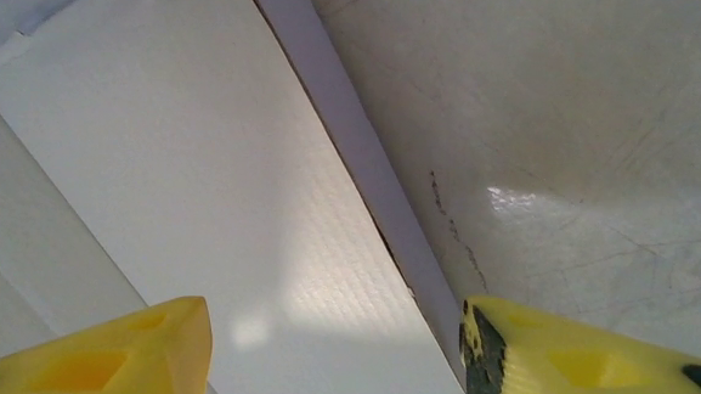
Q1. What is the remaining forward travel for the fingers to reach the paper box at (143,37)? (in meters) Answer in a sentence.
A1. The fingertips would draw level with the paper box at (143,37) after a forward move of 0.052 m.

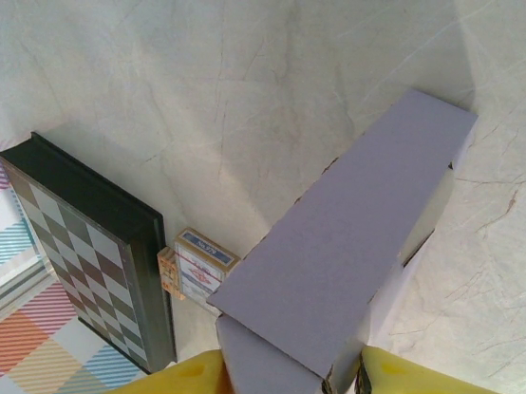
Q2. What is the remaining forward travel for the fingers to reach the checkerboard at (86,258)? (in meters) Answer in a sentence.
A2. The fingertips would draw level with the checkerboard at (86,258) after a forward move of 0.279 m.

